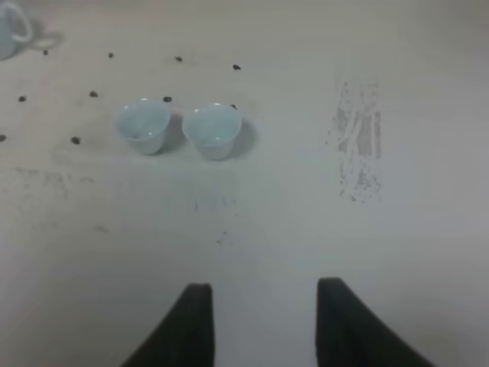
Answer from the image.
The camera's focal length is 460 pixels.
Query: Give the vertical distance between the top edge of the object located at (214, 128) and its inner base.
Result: Roughly 0.031 metres.
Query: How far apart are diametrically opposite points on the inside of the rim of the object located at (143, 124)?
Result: Roughly 0.046 metres.
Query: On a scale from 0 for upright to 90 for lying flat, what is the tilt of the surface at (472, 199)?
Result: Roughly 90°.
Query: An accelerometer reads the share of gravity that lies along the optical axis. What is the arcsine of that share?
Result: Roughly 52°.
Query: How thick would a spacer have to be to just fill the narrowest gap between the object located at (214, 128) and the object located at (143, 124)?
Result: Roughly 0.014 metres.
